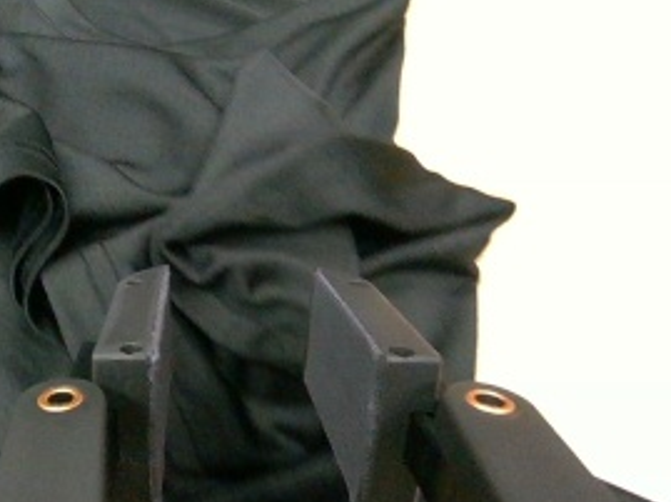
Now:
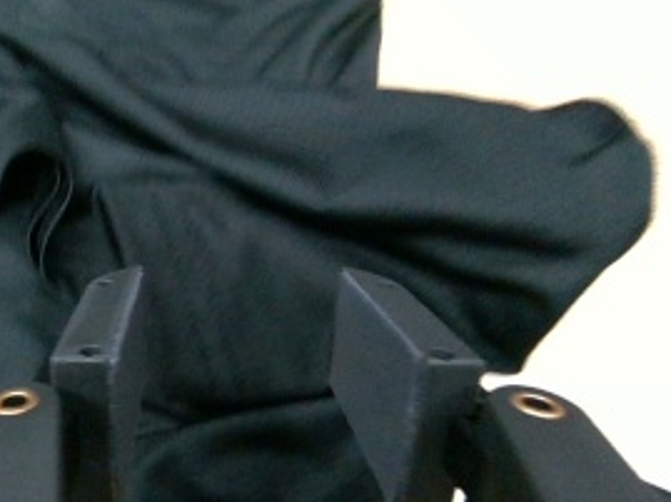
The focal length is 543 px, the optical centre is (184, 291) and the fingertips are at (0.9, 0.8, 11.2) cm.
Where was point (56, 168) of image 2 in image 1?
[46, 192]
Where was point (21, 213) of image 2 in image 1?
[6, 240]
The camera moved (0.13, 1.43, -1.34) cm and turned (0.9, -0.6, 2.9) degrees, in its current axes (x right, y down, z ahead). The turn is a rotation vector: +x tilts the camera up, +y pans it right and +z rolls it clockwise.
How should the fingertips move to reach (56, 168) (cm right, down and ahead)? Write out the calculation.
In image 1: (46, 192)
Lens distortion: small
Corrected for the turn = (46, 192) rotated by (-0.9, 0.6, -2.9) degrees = (48, 208)
Disparity in y = 208 - 168 = 40 px
Pixels from centre = 208 - 291 = -83 px
Depth = (focal length × move down - pixels from centre × move ahead) / disparity = (543 × 1.43 - (-83) × (-1.34)) / 40 = (776.49 - 111.22) / 40 = 665.27 / 40 = 16.6 cm
Right of the camera = (x - centre x) × depth / focal length = (56 - 184) × 16.6 / 543 = -3.9 cm
Down from the camera = (y - centre y) × depth / focal length = (168 - 291) × 16.6 / 543 = -3.8 cm
Offset = (right, down, depth) - fingertips = (-3.9, -3.8, 16.6) - (0.9, 0.8, 11.2) = (-4.8, -4.6, 5.4) cm
Would closing now pinch that exact spot? no
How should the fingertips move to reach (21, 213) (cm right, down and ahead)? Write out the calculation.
In image 1: (6, 240)
Lens distortion: small
Corrected for the turn = (6, 240) rotated by (-0.9, 0.6, -2.9) degrees = (10, 258)
Disparity in y = 258 - 213 = 45 px
Pixels from centre = 258 - 291 = -33 px
Depth = (focal length × move down - pixels from centre × move ahead) / disparity = (543 × 1.43 - (-33) × (-1.34)) / 45 = (776.49 - 44.22) / 45 = 732.27 / 45 = 16.3 cm
Right of the camera = (x - centre x) × depth / focal length = (21 - 184) × 16.3 / 543 = -4.9 cm
Down from the camera = (y - centre y) × depth / focal length = (213 - 291) × 16.3 / 543 = -2.3 cm
Offset = (right, down, depth) - fingertips = (-4.9, -2.3, 16.3) - (0.9, 0.8, 11.2) = (-5.8, -3.1, 5.1) cm
Would closing now pinch that exact spot? no
